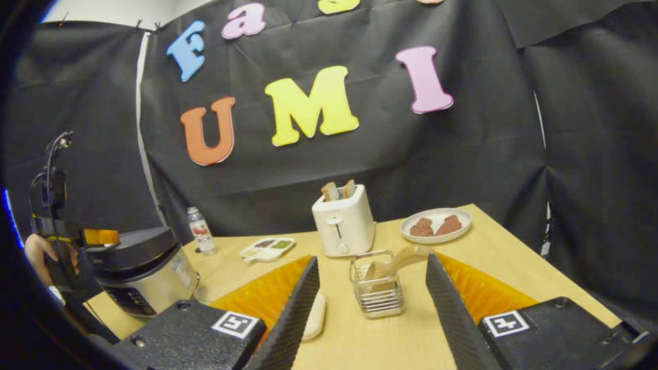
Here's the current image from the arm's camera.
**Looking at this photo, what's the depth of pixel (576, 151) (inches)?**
21.7 in.

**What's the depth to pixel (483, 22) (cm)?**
69.0 cm.

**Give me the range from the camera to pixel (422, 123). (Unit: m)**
0.854 m.

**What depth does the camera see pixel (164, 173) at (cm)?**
106.4 cm.

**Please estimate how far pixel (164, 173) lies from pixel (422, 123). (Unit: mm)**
1213 mm.

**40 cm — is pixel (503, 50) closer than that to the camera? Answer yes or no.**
No.

